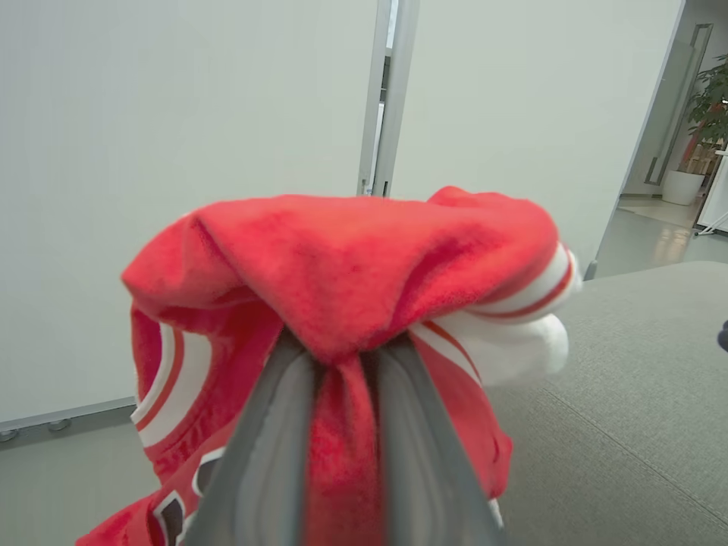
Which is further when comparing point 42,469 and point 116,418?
point 116,418

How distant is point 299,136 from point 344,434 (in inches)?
25.98

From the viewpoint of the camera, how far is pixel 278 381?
6.8 centimetres

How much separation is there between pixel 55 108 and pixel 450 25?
704mm

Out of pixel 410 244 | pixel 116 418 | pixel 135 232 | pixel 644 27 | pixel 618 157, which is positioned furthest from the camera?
pixel 618 157

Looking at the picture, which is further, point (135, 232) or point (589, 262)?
point (589, 262)

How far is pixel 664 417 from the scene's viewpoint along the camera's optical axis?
1.415 ft

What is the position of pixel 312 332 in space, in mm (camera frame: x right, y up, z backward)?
(-9, -11, -69)

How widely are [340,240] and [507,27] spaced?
0.955m

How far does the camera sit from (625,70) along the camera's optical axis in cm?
106.8

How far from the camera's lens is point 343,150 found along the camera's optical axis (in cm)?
71.7

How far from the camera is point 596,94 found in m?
1.043

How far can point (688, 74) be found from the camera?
3904mm

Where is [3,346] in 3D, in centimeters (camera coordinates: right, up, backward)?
(-57.2, -11.9, -53.4)

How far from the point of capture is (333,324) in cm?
6.8

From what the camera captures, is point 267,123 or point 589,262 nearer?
point 267,123

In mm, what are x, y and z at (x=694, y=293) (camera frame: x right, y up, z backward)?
(651, -39, -764)

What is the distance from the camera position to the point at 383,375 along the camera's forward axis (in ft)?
0.238

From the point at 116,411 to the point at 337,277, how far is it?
0.889 meters

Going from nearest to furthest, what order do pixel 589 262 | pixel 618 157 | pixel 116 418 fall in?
pixel 116 418 → pixel 618 157 → pixel 589 262

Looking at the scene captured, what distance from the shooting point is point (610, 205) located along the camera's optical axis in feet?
4.247

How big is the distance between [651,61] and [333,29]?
3.492ft

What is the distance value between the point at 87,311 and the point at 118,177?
0.763 ft
